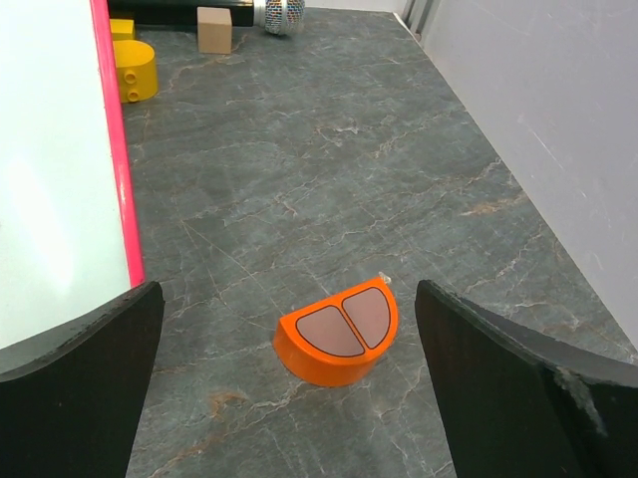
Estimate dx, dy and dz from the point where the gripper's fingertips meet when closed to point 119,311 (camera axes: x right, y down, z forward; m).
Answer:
(-0.043, 0.001, -0.039)

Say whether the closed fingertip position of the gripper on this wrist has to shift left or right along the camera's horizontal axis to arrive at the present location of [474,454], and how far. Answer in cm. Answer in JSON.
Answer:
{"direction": "right", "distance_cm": 4.8}

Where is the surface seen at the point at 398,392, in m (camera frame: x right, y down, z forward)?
(0.042, 0.082, 0.232)

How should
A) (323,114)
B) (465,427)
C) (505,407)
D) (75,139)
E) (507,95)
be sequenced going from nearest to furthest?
1. (505,407)
2. (465,427)
3. (75,139)
4. (323,114)
5. (507,95)

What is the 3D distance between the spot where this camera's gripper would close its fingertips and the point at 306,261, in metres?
0.12

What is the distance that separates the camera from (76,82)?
0.16 metres

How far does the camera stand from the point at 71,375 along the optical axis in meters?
0.09

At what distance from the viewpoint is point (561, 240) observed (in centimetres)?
35.5

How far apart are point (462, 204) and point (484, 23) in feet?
0.68

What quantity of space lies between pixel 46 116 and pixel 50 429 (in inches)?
4.95

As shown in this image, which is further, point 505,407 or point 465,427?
point 465,427

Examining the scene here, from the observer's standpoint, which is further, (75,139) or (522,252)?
(522,252)

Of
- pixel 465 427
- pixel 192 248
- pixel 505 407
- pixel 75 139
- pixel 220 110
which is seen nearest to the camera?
pixel 505 407

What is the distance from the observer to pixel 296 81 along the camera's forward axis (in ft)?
1.31

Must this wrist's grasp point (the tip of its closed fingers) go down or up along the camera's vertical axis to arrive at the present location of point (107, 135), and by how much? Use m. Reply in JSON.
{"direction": "up", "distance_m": 0.058}

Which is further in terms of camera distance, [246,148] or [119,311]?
[246,148]

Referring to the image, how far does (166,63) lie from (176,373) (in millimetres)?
289

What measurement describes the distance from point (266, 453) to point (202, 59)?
342 mm

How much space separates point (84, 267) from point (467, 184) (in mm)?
286

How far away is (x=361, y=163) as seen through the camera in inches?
13.50

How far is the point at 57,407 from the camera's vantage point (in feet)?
0.26

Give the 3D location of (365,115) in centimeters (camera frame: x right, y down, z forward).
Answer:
(4.1, -11.0, 38.5)

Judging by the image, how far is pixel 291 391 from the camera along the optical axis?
0.725 ft

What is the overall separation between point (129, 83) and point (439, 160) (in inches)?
10.09

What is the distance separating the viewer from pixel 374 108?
1.296ft

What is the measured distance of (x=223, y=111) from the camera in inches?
13.90

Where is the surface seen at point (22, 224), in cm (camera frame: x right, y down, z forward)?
(-11.4, -0.6, 15.8)
